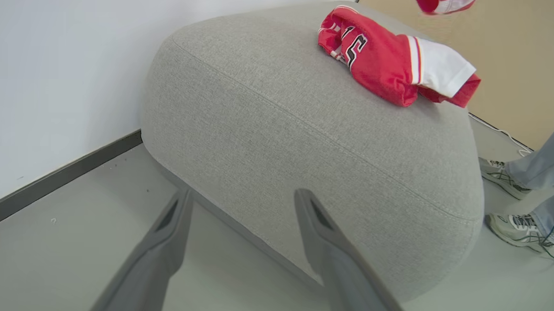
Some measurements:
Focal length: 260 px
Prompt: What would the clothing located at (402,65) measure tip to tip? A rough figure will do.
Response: 0.24 m

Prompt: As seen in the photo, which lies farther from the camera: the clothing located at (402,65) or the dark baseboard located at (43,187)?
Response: the dark baseboard

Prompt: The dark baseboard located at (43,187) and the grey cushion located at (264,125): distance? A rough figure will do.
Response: 0.47 m

